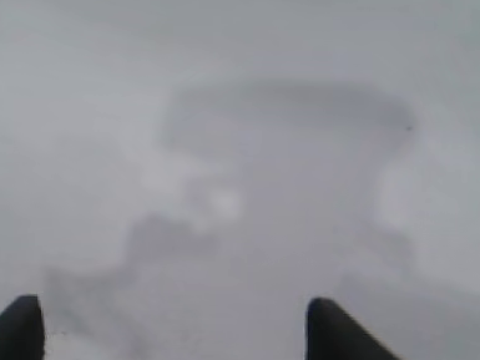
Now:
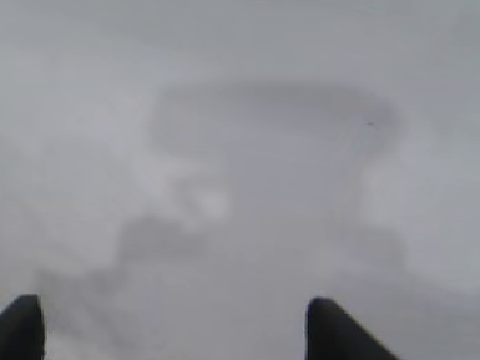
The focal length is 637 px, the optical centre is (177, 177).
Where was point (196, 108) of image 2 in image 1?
[205, 108]
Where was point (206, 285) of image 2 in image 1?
[215, 285]
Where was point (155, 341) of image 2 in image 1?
[163, 341]
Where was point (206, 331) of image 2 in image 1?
[214, 332]
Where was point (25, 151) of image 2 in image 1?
[33, 149]
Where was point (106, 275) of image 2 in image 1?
[114, 275]
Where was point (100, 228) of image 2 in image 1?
[108, 227]
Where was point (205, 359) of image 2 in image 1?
[213, 359]
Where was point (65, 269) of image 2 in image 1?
[73, 268]
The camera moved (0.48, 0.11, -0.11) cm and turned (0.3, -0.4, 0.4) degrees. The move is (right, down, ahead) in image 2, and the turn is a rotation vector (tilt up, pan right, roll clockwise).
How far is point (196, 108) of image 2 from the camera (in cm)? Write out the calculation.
Same point in image 1: (205, 108)
Lens distortion: small
Corrected for the turn = (205, 108) rotated by (-0.3, 0.4, -0.4) degrees = (209, 111)
Shift in x = 209 - 196 = 13 px
Pixels from centre = 209 - 177 = 32 px
Depth = (focal length · move right - pixels from centre · move ahead) / shift = (637 · 0.48 - 32 · (-0.11)) / 13 = (305.76 - (-3.52)) / 13 = 309.28 / 13 = 23.8 cm
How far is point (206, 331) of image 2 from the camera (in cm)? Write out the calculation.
Same point in image 1: (214, 332)
Lens distortion: small
Corrected for the turn = (214, 332) rotated by (-0.3, 0.4, -0.4) degrees = (220, 335)
Shift in x = 220 - 206 = 14 px
Pixels from centre = 220 - 177 = 43 px
Depth = (focal length · move right - pixels from centre · move ahead) / shift = (637 · 0.48 - 43 · (-0.11)) / 14 = (305.76 - (-4.73)) / 14 = 310.49 / 14 = 22.2 cm
